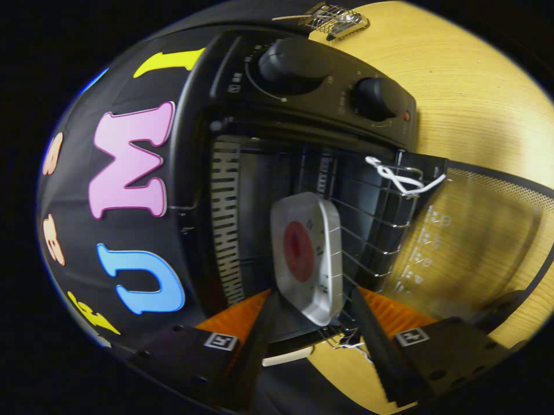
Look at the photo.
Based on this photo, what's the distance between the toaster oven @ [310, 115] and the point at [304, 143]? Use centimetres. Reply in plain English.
That's roughly 2.0 cm.
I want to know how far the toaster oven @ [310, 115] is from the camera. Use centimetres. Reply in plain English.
About 8.7 cm from the camera.
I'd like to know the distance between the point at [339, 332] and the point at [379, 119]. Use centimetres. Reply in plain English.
Approximately 25.8 cm.
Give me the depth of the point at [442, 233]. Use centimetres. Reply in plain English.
12.1 cm from the camera.
